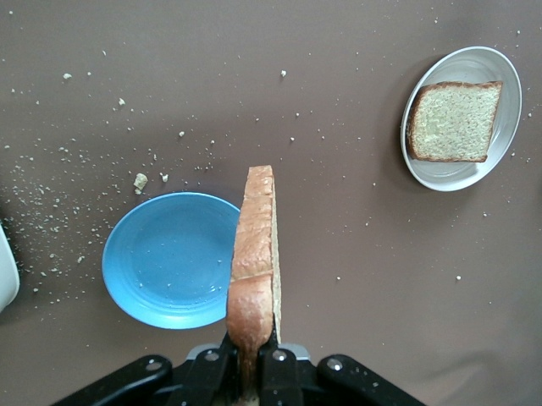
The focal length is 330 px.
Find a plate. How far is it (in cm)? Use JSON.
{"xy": [475, 63], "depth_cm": 44.6}
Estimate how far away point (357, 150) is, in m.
0.453
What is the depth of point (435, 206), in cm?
52.6
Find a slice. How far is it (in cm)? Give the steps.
Position in the image: (452, 113)
Edge pixels: (453, 160), (455, 82)
Size in pixels = √((455 − 453)² + (160 − 82)²) = 78 px
Physical size ≈ 10.8 cm
Distance = focal length × physical size ÷ size in pixels = 330 × 10.8 ÷ 78 = 45.7 cm
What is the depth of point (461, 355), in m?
0.684
